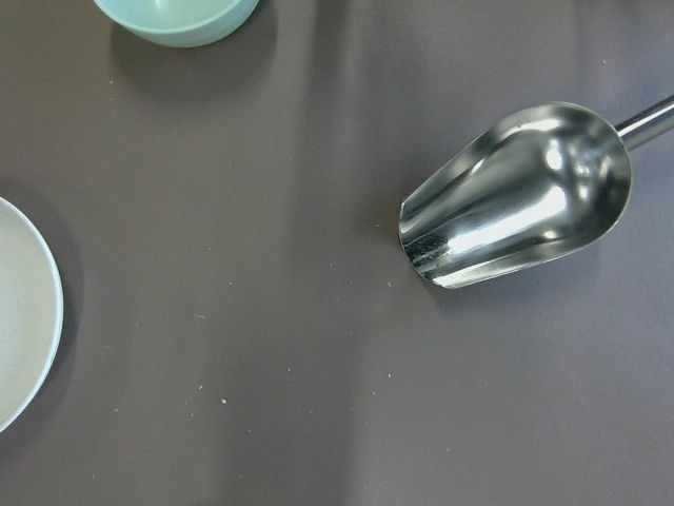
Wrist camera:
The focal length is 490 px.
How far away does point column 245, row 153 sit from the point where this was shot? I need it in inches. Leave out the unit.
14.3
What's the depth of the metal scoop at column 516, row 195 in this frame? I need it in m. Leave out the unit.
0.309
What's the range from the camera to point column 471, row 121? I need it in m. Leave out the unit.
0.352
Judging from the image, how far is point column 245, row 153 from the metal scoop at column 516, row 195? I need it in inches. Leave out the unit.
7.6
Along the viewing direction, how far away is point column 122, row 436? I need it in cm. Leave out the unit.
34.6
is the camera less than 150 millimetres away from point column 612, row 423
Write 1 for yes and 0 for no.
0
